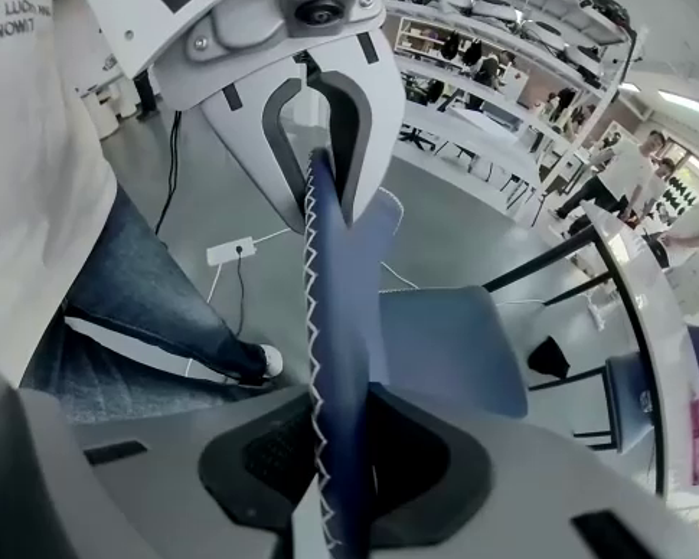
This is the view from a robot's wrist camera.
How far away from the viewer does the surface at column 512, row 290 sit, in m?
1.20

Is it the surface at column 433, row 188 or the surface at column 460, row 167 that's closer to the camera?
surface at column 433, row 188

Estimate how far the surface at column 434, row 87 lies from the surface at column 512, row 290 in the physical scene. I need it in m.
2.02

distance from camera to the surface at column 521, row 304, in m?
1.16

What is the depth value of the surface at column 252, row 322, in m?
0.95

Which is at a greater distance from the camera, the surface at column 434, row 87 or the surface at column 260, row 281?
surface at column 434, row 87

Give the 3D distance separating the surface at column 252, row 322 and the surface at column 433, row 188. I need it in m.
1.64

